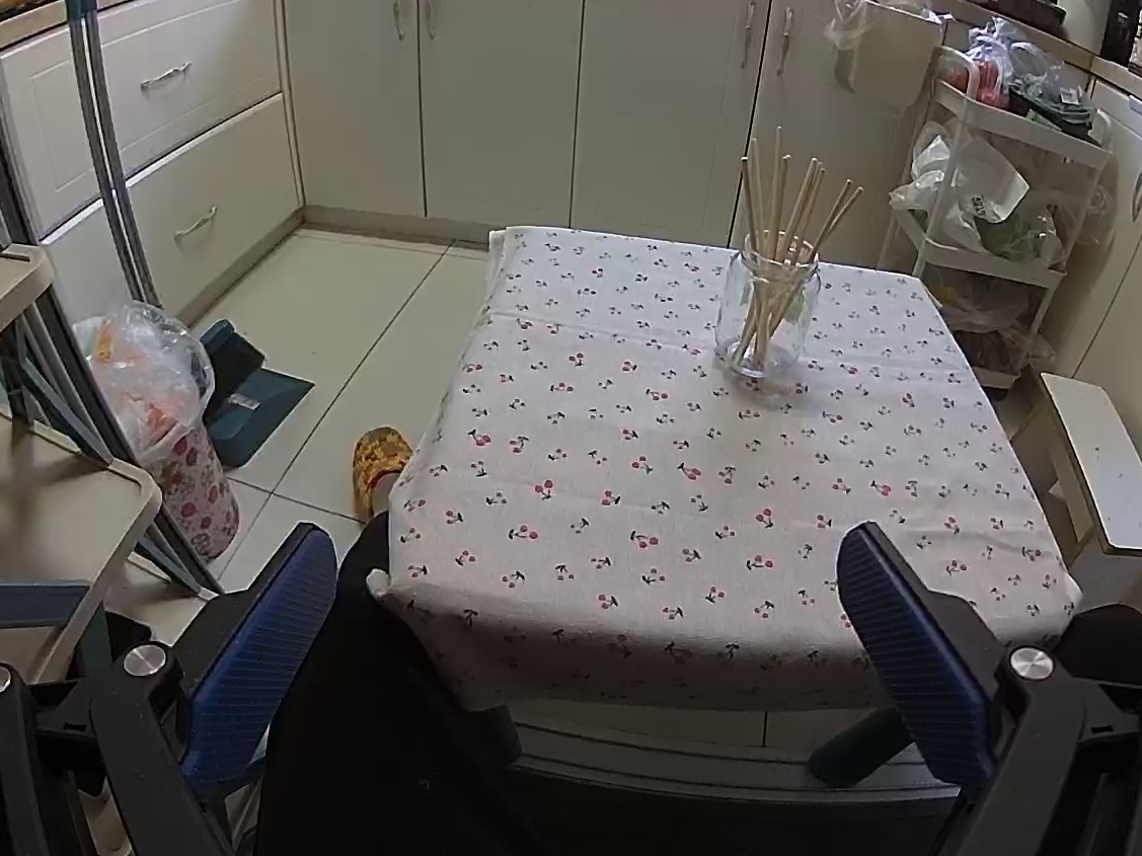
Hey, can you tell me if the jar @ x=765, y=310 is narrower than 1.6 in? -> No
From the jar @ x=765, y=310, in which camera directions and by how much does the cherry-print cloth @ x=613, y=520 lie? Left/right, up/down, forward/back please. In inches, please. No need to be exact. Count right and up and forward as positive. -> -5, -6, -4
